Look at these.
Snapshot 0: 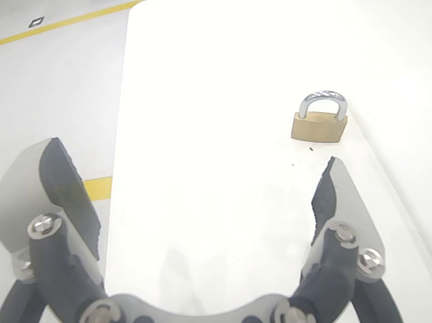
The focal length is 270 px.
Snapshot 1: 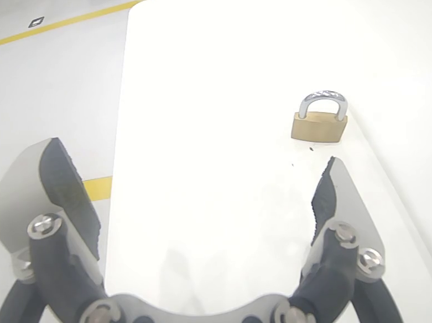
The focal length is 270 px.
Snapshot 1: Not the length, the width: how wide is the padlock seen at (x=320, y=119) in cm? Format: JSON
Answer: {"result_cm": 4.6}
